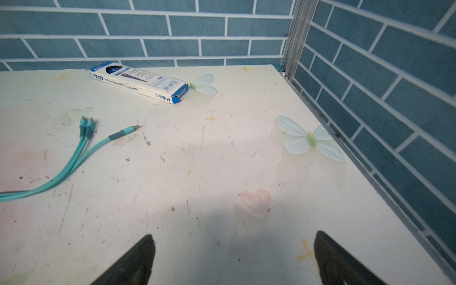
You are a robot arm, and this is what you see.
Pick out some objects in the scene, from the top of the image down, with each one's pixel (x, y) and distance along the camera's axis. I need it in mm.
blue and white box: [169, 90], 279 mm
teal charging cable: [87, 125], 226 mm

